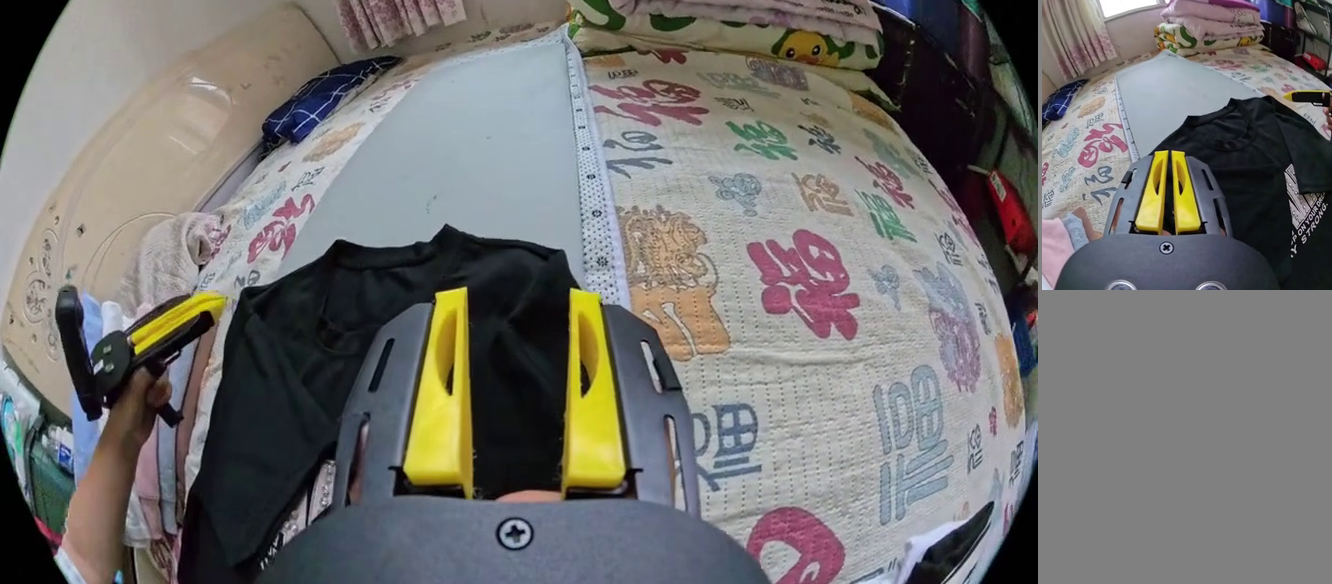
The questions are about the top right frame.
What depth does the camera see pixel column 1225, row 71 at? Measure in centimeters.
around 57.6 cm
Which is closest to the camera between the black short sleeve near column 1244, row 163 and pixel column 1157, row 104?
the black short sleeve near column 1244, row 163
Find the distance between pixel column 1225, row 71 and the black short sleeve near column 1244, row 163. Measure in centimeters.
around 53.6 cm
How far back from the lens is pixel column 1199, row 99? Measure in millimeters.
around 409 mm
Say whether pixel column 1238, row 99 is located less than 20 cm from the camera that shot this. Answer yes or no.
no
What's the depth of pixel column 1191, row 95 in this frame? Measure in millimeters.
around 430 mm
